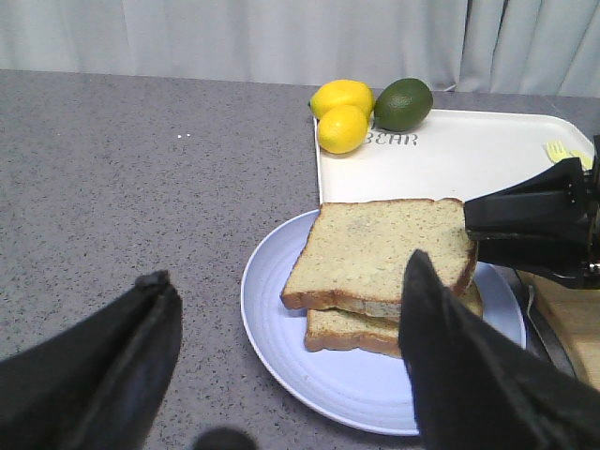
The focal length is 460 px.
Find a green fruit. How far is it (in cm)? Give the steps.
Position in the image: (403, 102)
Endpoints: (375, 105), (432, 105)
Span in the image = 432 − 375 = 57 px
Physical span ≈ 7.6 cm
Distance = focal length × physical span ÷ span in the image = 460 × 7.6 ÷ 57 = 61.3 cm
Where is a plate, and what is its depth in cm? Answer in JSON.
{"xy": [309, 367], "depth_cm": 34.8}
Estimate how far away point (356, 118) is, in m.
0.57
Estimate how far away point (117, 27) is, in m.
0.68
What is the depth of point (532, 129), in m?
0.67
